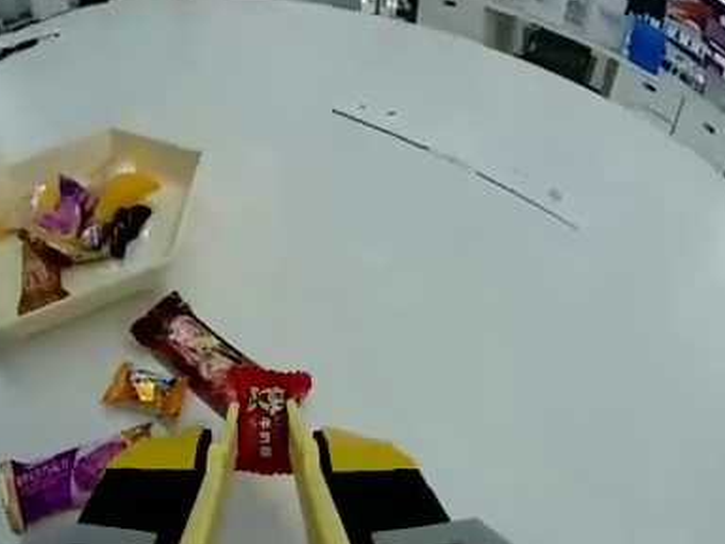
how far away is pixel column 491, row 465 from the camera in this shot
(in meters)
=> Around 0.183 m.
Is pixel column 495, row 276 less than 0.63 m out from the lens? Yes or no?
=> Yes
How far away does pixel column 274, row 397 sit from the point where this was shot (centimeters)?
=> Around 13.4 cm.
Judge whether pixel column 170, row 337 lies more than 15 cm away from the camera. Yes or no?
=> Yes
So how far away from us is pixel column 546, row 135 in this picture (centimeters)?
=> 47.7 cm, roughly.
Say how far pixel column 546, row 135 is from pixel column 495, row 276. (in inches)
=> I get 12.3 in.
